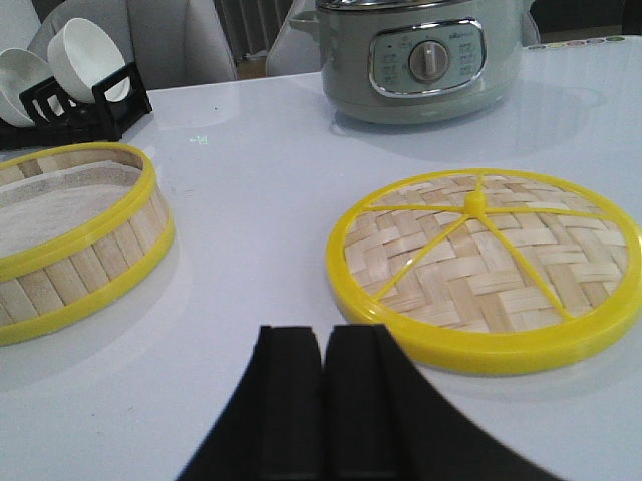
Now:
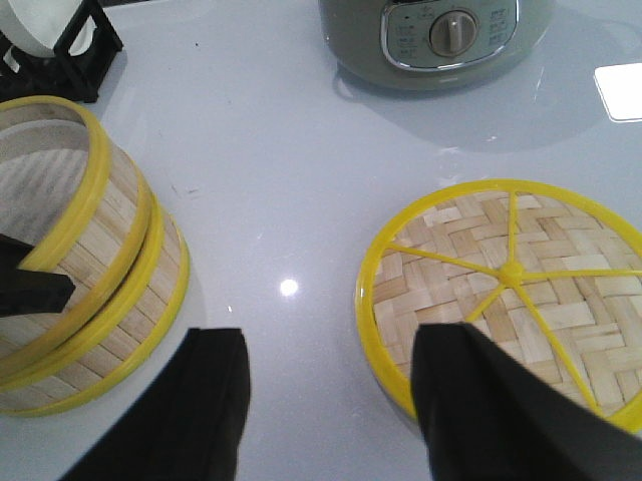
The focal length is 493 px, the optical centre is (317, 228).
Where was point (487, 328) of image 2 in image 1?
[450, 247]
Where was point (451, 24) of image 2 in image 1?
[427, 52]
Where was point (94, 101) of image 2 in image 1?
[118, 140]
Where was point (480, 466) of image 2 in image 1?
on the gripper
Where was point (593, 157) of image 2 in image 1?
[559, 163]
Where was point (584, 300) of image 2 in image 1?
[546, 227]
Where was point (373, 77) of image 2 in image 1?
[363, 110]
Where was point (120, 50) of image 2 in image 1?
[149, 113]
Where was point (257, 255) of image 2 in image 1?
[240, 229]
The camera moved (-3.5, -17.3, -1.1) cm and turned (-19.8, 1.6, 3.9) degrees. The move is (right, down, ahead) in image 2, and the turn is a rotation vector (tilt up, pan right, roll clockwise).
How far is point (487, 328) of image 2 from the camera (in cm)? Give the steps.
In image 1: (450, 247)
Lens distortion: small
Corrected for the turn = (450, 247) rotated by (19.8, -1.6, -3.9) degrees = (437, 63)
Disparity in y = 63 - 328 = -265 px
Pixels from centre = 63 - 228 = -165 px
Depth = (focal length × move down - pixels from centre × move ahead) / disparity = (493 × (-17.3) - (-165) × (-1.1)) / (-265) = (-8528.9 - 181.5) / (-265) = -8710.4 / (-265) = 32.9 cm
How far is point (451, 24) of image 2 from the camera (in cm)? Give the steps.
In image 1: (427, 52)
Lens distortion: small
Corrected for the turn = (427, 52) rotated by (19.8, -1.6, -3.9) degrees = (414, -185)
Disparity in y = -185 - 24 = -209 px
Pixels from centre = -185 - 228 = -413 px
Depth = (focal length × move down - pixels from centre × move ahead) / disparity = (493 × (-17.3) - (-413) × (-1.1)) / (-209) = (-8528.9 - 454.3) / (-209) = -8983.2 / (-209) = 43.0 cm
